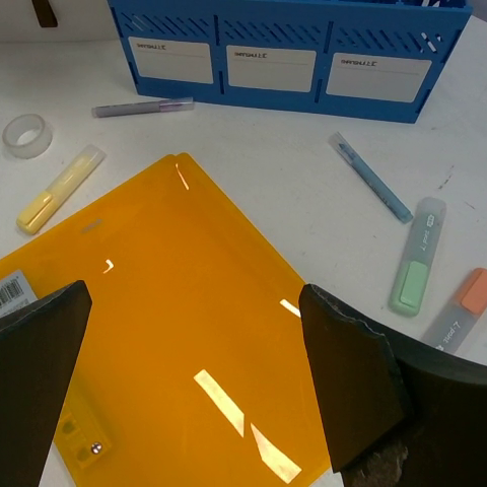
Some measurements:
Question: In the camera's view, which way would the orange folder need to slide to line up with the orange highlighter at column 459, row 317: left or right?
Answer: Right

Question: For the green highlighter at column 411, row 279 to come late in a sideways sweep across the picture, which side should the sweep start on, right or left?
Answer: Left

Question: If you stood facing the lens, would the green highlighter at column 411, row 279 be on your right compared to the orange folder?
Answer: No

Question: If this picture were rotated 90 degrees clockwise, which of the orange folder or the orange highlighter at column 459, row 317 would be further left?
Answer: The orange folder

